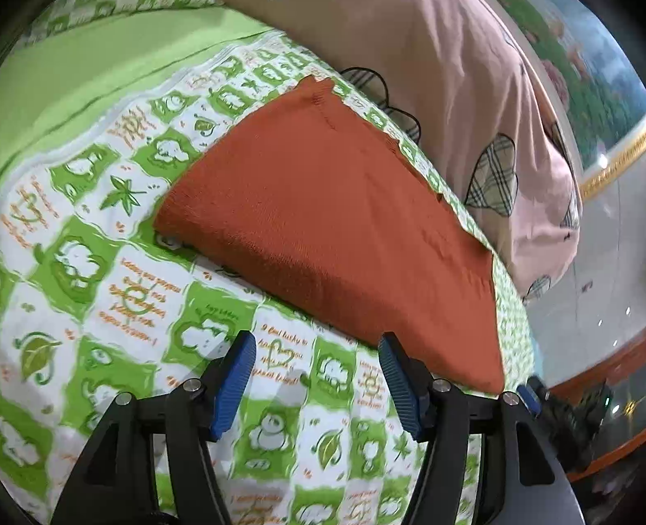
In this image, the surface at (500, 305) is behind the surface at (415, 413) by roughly 0.410 meters.
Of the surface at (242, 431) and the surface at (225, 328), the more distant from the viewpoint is the surface at (225, 328).
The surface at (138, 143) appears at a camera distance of 0.122 meters.
